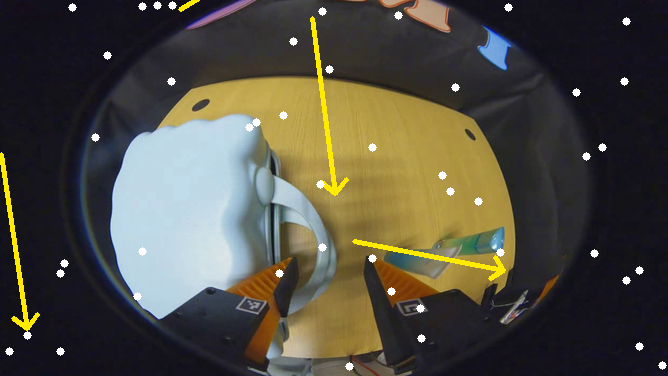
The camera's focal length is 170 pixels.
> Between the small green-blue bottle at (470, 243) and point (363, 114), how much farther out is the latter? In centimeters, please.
20 cm
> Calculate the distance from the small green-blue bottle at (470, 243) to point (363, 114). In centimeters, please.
37 cm
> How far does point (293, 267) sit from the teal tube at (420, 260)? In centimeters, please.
13 cm
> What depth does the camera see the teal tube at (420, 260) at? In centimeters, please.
15 cm
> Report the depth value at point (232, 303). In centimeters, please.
5 cm
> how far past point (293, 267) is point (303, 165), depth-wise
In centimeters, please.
17 cm
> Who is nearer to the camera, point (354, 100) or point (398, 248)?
point (398, 248)
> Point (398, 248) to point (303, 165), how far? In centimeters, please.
24 cm
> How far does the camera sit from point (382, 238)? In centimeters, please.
27 cm
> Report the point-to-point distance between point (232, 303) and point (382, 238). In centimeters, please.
25 cm
